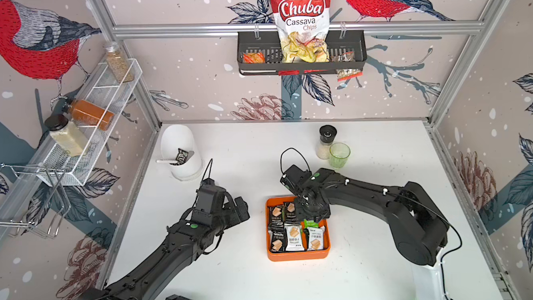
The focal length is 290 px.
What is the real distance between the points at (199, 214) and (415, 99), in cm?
100.3
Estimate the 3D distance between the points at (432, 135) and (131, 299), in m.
1.179
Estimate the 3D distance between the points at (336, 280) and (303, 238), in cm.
14.8
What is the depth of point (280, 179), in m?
0.791
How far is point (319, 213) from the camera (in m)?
0.801
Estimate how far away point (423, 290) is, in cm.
60.4
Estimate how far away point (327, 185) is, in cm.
65.3
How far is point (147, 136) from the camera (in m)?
1.227
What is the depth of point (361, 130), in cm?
119.6
